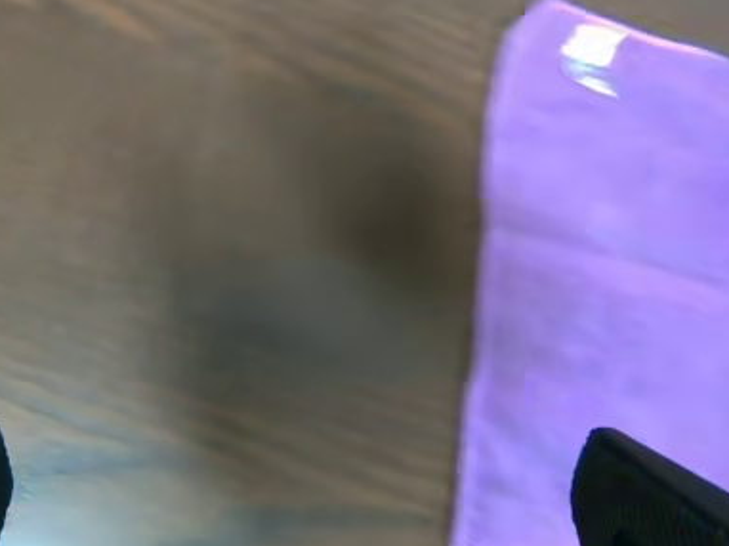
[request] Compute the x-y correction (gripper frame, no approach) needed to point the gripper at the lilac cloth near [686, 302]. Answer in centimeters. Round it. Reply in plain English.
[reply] Aligning the claw with the lilac cloth near [686, 302] in gripper coordinates takes 19 cm to the right and 8 cm down.
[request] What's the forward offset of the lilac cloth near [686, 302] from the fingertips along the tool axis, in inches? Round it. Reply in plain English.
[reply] Projected onto the approach axis, the distance from the fingertips to the lilac cloth near [686, 302] comes to 7 in.
